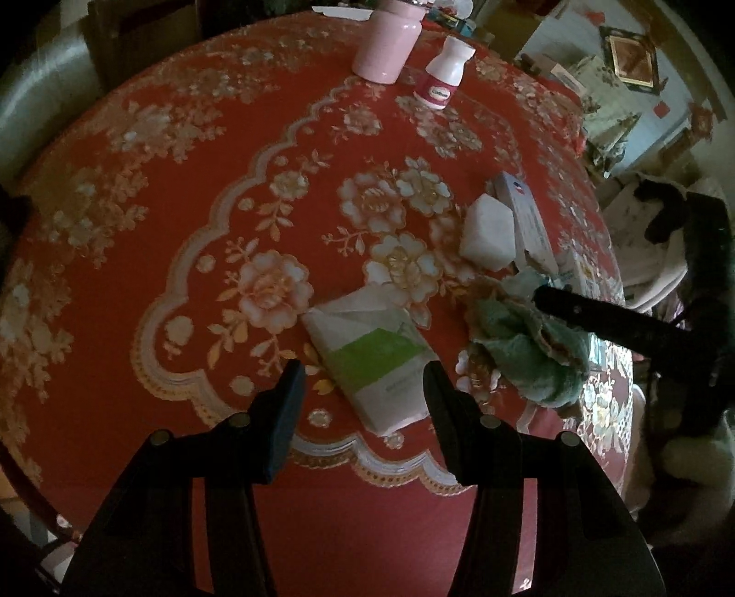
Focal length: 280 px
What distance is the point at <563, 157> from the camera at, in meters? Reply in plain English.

0.461 m.

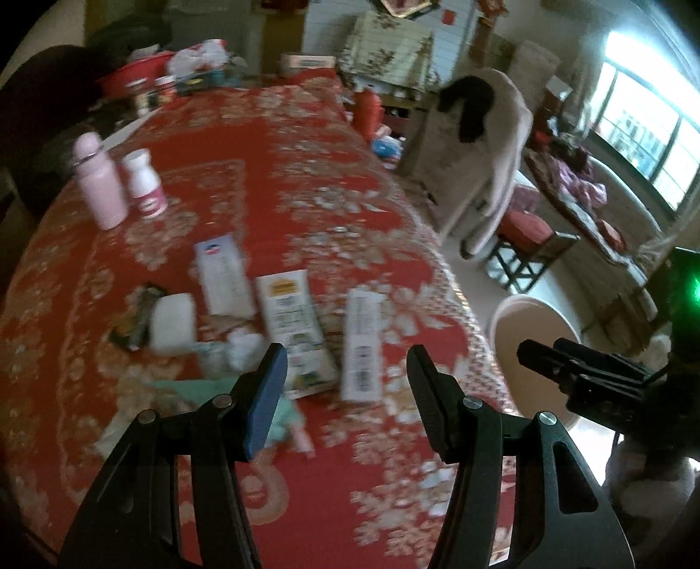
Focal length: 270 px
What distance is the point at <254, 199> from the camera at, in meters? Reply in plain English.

0.389 m.

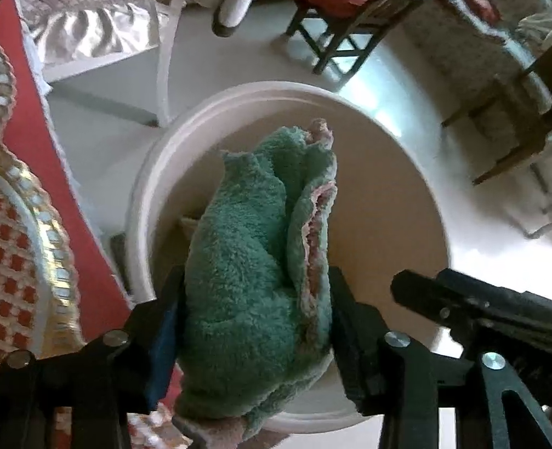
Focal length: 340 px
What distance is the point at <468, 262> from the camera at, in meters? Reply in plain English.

1.308 m.

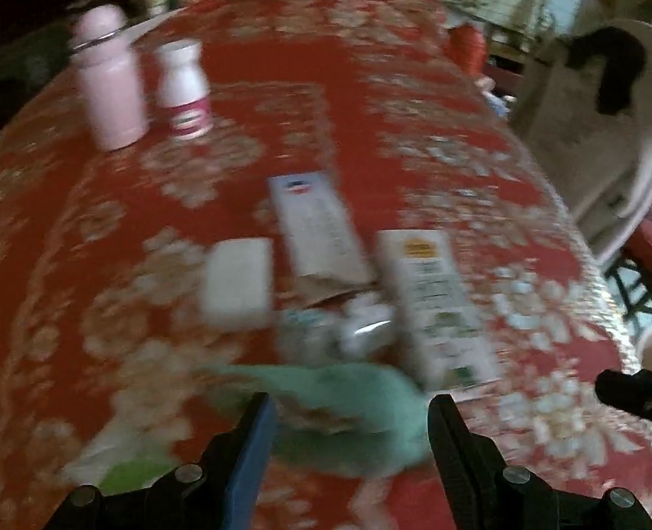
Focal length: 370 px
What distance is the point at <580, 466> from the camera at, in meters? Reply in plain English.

0.187 m.

